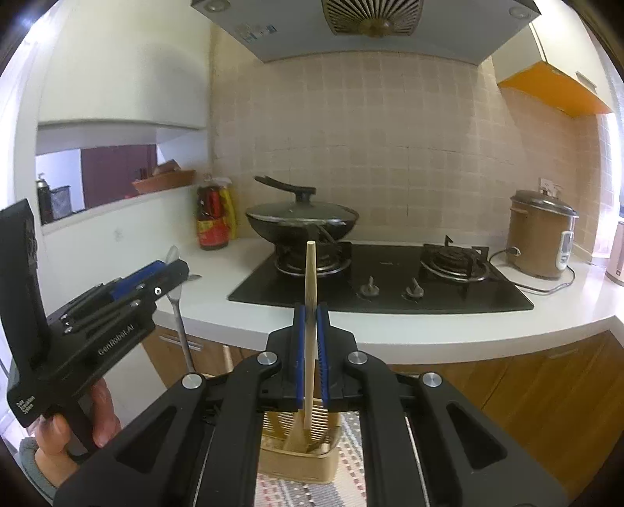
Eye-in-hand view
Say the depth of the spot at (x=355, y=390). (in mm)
Roughly 69 millimeters.
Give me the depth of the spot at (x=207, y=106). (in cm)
Roughly 83.1 centimeters.
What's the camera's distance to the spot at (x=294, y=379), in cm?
Roughly 7.4 centimeters.
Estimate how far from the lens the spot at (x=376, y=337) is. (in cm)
Roughly 37.9 centimeters.
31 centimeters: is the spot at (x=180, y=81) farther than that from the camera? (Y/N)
Y.
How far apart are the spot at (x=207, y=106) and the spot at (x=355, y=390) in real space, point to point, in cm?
Roughly 112.3 centimeters.
